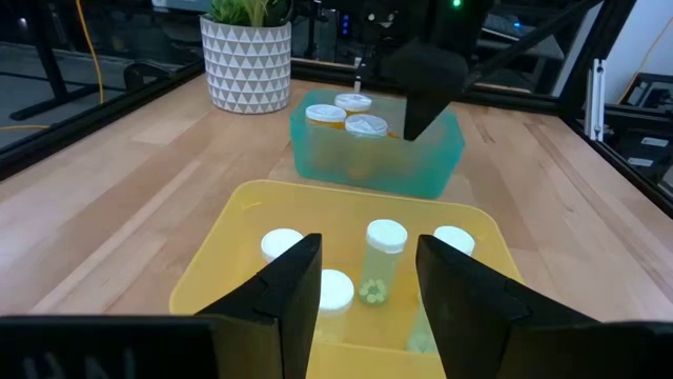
Query: Figure out whether the small bottle at [386, 233] lies left or right of the hand.
1. left 2. right
Result: 2
Query: Approach-axis distance from fingertips to the yellow bin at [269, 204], please.
1. 6 in 2. 3 in 3. 2 in
Result: 1
Query: Is the yellow bin positioned to the left or right of the gripper in this frame?
1. left 2. right
Result: 1
Query: Estimate the distance between the camera and the small bottle at [386, 233].
1. 5 in 2. 9 in 3. 15 in 4. 3 in
Result: 2
